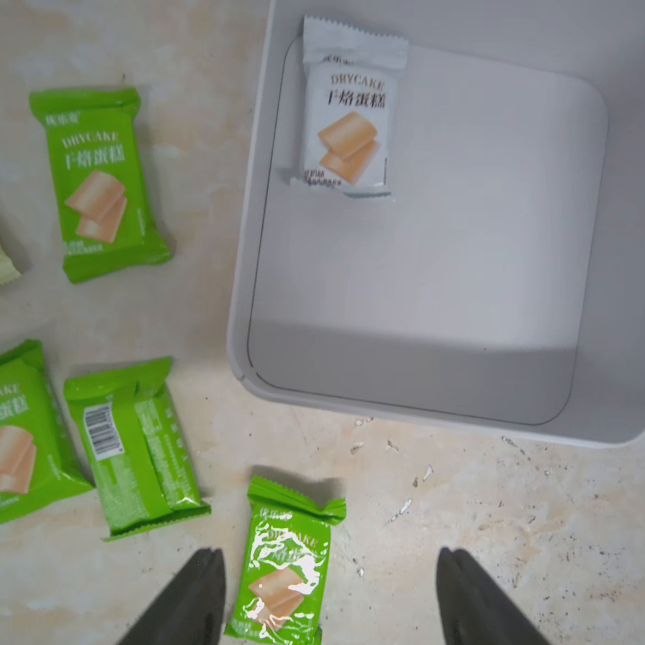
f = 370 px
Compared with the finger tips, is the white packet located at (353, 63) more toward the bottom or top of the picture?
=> top
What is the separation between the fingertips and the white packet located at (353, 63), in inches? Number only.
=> 8.3
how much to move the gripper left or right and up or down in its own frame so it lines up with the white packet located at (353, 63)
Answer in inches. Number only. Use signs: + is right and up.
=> (0.8, 4.8)
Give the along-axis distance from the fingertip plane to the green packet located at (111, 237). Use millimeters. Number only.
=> 125
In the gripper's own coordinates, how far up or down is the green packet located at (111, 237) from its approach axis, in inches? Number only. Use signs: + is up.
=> 1.9
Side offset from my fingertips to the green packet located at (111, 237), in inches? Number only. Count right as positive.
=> -4.0
